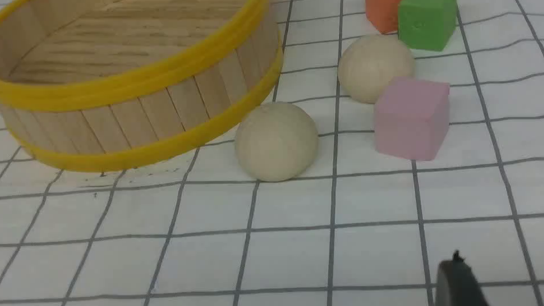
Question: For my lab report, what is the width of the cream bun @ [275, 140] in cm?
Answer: 5.3

